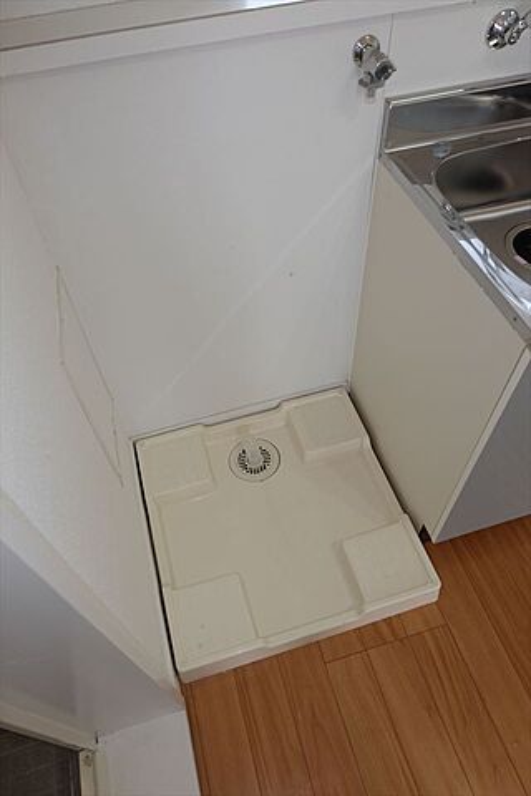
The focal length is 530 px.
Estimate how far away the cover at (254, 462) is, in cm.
151.2
